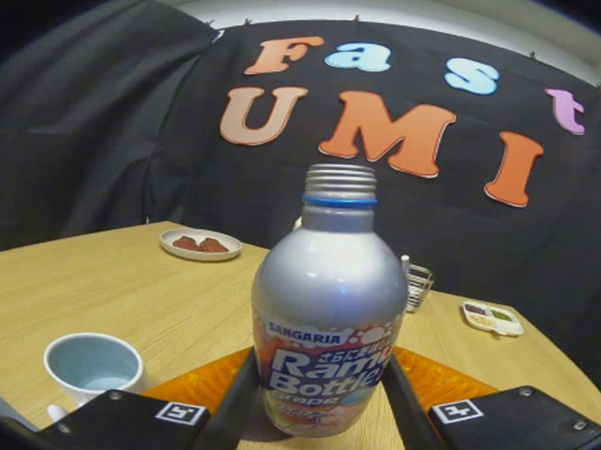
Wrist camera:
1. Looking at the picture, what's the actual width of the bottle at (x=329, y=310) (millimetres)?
61 millimetres
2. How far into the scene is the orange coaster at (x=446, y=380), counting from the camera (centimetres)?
10.2 centimetres
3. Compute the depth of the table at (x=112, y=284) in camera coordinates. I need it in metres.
0.383 metres
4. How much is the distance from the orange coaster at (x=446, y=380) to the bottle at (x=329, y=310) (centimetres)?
6.9 centimetres
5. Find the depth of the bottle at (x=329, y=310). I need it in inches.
3.8 inches
